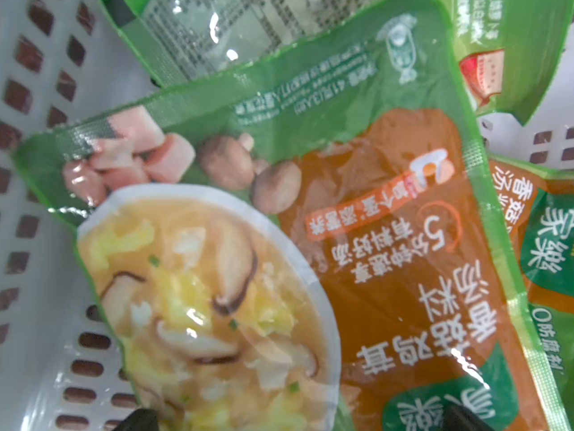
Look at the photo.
<question>For the part of the white perforated basket at (x=0, y=390) to be deleted by the crop, which half of the frame should be trimmed off, left or right?</question>
<answer>left</answer>
<question>Would cropping away the left half of this picture keep the part of the white perforated basket at (x=0, y=390) in view?</question>
<answer>no</answer>
